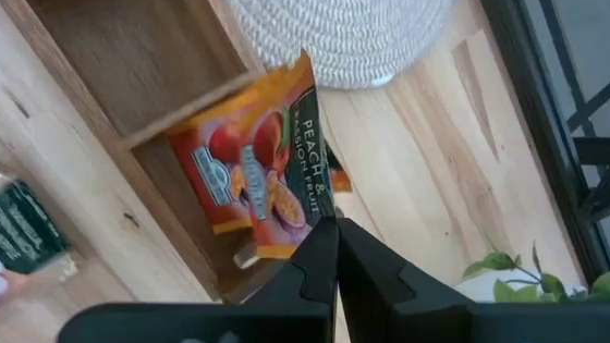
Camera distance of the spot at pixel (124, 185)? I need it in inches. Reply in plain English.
From where the picture was taken, the spot at pixel (124, 185) is about 7.6 in away.
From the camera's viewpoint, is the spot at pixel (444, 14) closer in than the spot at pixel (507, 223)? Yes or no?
Yes.
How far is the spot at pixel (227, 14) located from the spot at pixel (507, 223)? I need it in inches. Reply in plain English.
The actual distance between the spot at pixel (227, 14) and the spot at pixel (507, 223) is close to 11.7 in.
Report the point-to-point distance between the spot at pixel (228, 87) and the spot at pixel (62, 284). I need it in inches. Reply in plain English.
The Euclidean distance from the spot at pixel (228, 87) to the spot at pixel (62, 284) measures 5.4 in.
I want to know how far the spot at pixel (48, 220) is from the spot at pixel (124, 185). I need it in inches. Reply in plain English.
The segment joining the spot at pixel (48, 220) and the spot at pixel (124, 185) has a length of 1.5 in.
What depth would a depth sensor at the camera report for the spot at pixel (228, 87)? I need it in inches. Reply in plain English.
The depth of the spot at pixel (228, 87) is 6.4 in.
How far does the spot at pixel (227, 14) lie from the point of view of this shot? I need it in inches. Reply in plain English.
Relative to the camera, the spot at pixel (227, 14) sits at a depth of 6.3 in.
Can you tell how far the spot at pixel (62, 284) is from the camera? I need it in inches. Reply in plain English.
The image puts the spot at pixel (62, 284) at a depth of 7.2 in.
